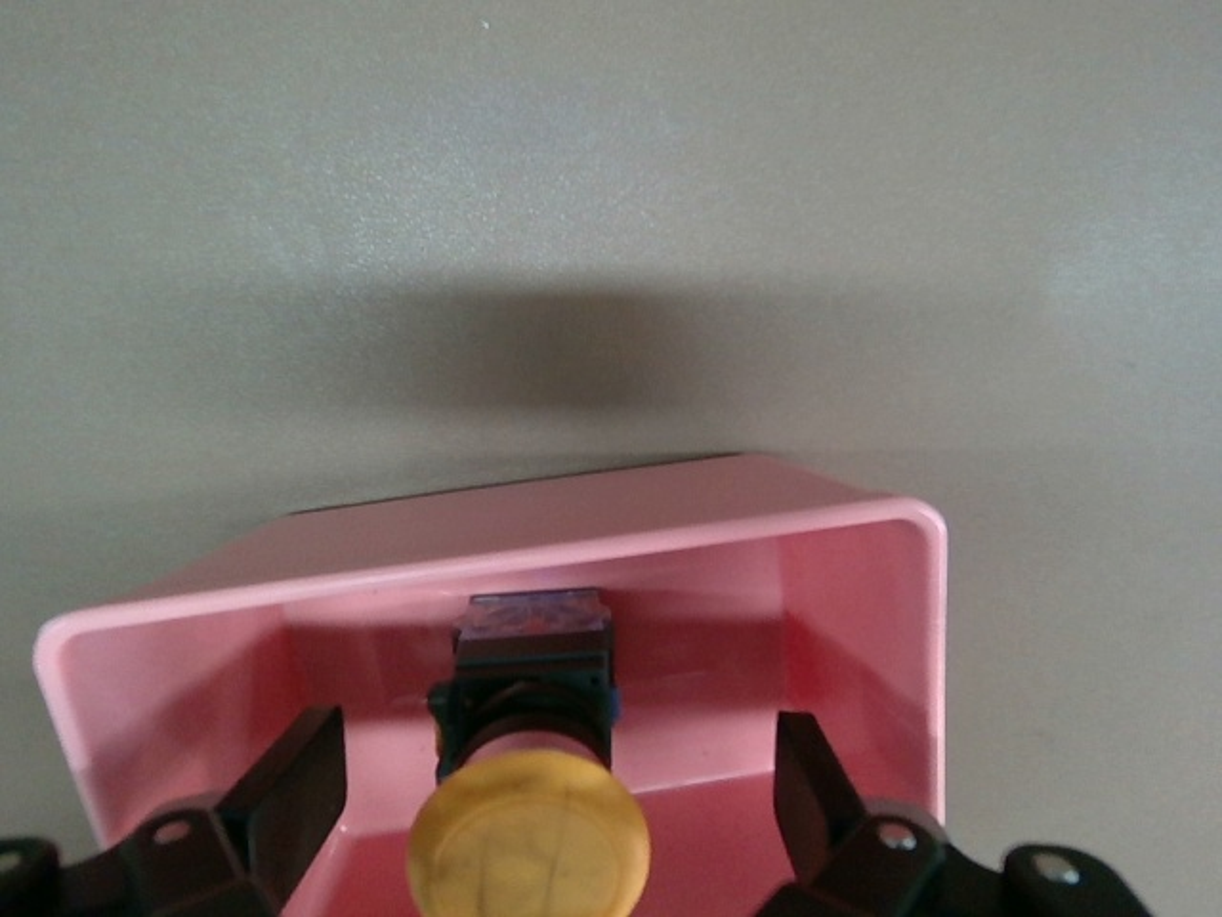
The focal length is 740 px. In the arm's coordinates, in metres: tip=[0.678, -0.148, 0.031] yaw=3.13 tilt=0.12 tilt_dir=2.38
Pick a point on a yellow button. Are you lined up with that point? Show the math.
Yellow button: at (529, 837)
Spot straight below the gripper: (563, 667)
Gap right in the picture ≈ -0.007 m
Gap up in the picture ≈ 0.015 m, after correcting for the viewing angle (in raw pixels, the point is below the landing spot)
Picture right, in the arm's axes = (cos(yaw), sin(yaw)) = (cos(3.13), sin(3.13)) = (-1.000, 0.012)
Picture up, in the arm's axes = (-sin(yaw), cos(yaw)) = (-0.012, -1.000)
Move = gap right × picture right + gap up × picture up = -0.007 × (-1.000, 0.012) + 0.015 × (-0.012, -1.000) = (0.007, -0.015) m
Goal = tip + move = (0.678, -0.148) + (0.007, -0.015) = (0.685, -0.163) m
Length of the move = √(0.007² + (-0.015)²) = 0.017 m
Lined up (within 0.02 m)? 0.017 < 0.02, so yes
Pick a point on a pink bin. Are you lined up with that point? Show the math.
Pink bin: at (478, 553)
Spot straight below the gripper: (563, 667)
Gap right in the picture ≈ -0.014 m
Gap up in the picture ≈ 0.054 m
Picture right, in the arm's axes = (cos(yaw), sin(yaw)) = (cos(3.13), sin(3.13)) = (-1.000, 0.012)
Picture up, in the arm's axes = (-sin(yaw), cos(yaw)) = (-0.012, -1.000)
Move = gap right × picture right + gap up × picture up = -0.014 × (-1.000, 0.012) + 0.054 × (-0.012, -1.000) = (0.013, -0.054) m
Goal = tip + move = (0.678, -0.148) + (0.013, -0.054) = (0.691, -0.202) m
Length of the move = √(0.013² + (-0.054)²) = 0.056 m
Lined up (within 0.02 m)? 0.056 ≥ 0.02, so no
